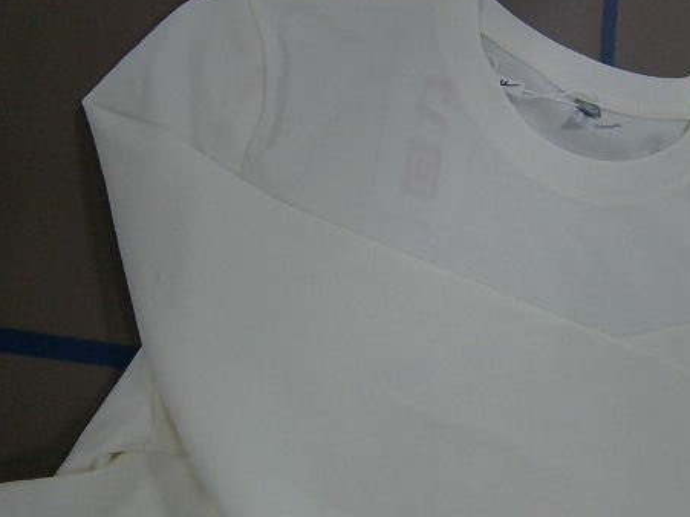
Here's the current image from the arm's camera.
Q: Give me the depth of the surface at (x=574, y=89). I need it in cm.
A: 40.4cm
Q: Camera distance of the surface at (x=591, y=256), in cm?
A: 39.2cm
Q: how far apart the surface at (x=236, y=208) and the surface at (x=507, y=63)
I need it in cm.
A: 17.5cm
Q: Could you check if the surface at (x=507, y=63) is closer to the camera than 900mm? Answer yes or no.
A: yes
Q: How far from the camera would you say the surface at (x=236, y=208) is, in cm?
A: 33.5cm
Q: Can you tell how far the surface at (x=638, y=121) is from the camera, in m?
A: 0.416m
